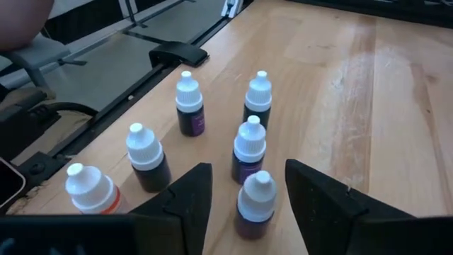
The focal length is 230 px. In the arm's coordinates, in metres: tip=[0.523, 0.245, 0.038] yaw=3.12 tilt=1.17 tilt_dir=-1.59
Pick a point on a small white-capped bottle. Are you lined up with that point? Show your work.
Small white-capped bottle: at (255, 204)
Spot straight below the gripper: (245, 204)
Error right in the image ≈ 0.001 m
Error up in the image ≈ -0.019 m
Image right, in the arm's axes = (cos(yaw), sin(yaw)) = (cos(3.12), sin(3.12)) = (-1.000, 0.022)
Image up, in the arm's axes = (-sin(yaw), cos(yaw)) = (-0.022, -1.000)
Move = error right × image right + error up × image up = 0.001 × (-1.000, 0.022) + (-0.019) × (-0.022, -1.000) = (-0.001, 0.019) m
New position = tip + move = (0.523, 0.245) + (-0.001, 0.019) = (0.522, 0.264) m
Length of the move = √((-0.001)² + 0.019²) = 0.019 m
Lined up (within 0.02 m)? 0.019 < 0.02, so yes
